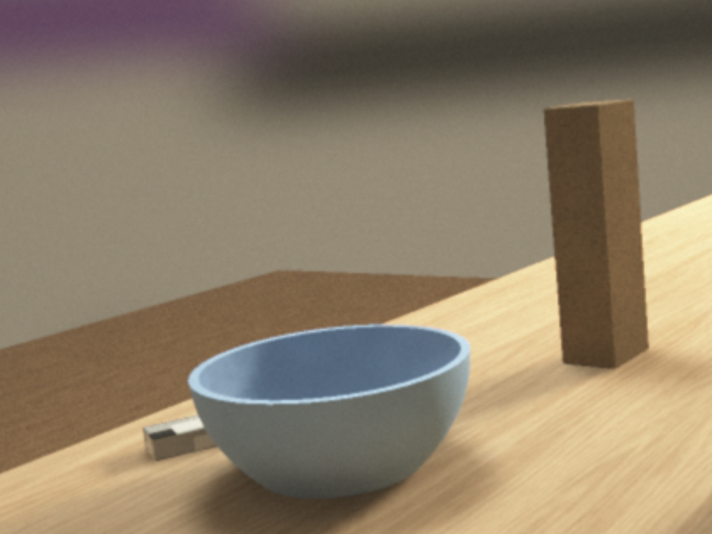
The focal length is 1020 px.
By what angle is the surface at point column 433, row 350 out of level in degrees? 80
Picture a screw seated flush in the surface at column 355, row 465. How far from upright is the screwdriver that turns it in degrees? 58
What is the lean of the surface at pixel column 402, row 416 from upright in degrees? 13
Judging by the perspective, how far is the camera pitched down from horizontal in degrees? 10
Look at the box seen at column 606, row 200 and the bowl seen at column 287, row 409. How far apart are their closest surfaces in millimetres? 130
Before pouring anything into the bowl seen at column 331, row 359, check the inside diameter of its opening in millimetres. 134
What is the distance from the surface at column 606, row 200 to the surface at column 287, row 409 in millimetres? 273
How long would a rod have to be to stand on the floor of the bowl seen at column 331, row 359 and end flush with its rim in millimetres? 54
